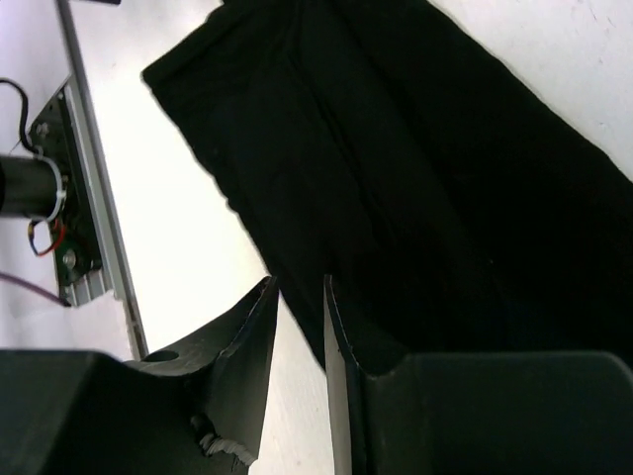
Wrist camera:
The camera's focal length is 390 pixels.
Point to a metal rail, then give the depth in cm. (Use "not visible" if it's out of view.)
94,198, 38.3 cm

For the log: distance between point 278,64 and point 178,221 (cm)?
15.5

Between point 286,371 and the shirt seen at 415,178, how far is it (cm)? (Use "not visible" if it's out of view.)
15.5

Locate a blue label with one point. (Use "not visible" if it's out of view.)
not visible

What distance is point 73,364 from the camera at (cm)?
3.3

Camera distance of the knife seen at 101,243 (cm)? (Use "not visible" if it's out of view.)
not visible

